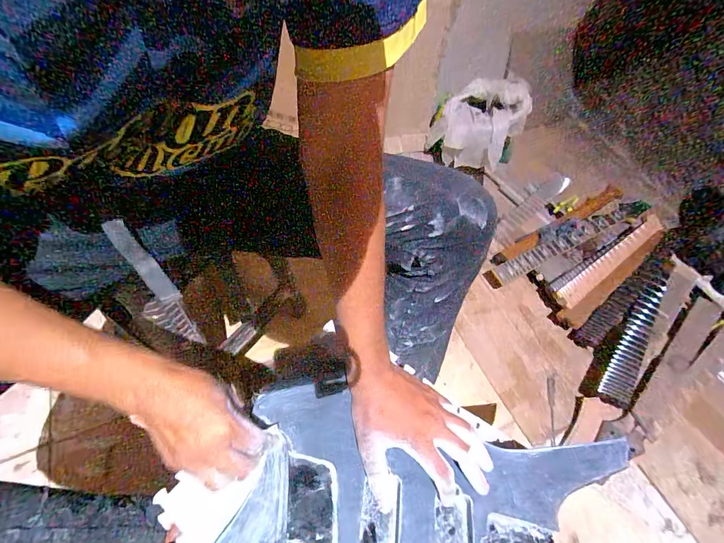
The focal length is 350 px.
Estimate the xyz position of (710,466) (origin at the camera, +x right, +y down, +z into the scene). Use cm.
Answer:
(79.6, 44.6, 80.3)

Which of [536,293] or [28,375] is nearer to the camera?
[28,375]

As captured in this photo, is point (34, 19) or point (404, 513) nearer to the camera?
point (34, 19)

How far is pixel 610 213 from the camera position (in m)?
1.158

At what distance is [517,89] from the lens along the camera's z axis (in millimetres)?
1201

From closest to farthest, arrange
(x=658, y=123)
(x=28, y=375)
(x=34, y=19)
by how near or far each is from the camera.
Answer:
(x=34, y=19) → (x=28, y=375) → (x=658, y=123)

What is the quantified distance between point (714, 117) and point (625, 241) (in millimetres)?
403

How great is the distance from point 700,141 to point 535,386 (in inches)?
35.73

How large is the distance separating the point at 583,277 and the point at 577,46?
39.18 inches

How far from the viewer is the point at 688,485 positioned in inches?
31.33

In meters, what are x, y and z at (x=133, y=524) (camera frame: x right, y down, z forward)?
(-0.291, 0.322, 0.446)

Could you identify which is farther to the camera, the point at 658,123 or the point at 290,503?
the point at 658,123

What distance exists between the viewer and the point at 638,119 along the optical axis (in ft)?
4.061

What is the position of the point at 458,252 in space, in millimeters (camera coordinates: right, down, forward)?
(118, -24, 431)

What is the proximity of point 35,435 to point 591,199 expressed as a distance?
169.2 centimetres

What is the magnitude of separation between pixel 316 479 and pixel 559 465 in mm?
272

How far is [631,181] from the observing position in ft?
3.977

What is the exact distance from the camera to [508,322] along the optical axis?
1.009 m

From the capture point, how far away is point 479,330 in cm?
99.6

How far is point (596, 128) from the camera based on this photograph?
134.9cm

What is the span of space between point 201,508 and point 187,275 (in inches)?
10.50

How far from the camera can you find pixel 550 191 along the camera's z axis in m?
1.324

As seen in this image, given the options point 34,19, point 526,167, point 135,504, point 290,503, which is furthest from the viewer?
point 526,167
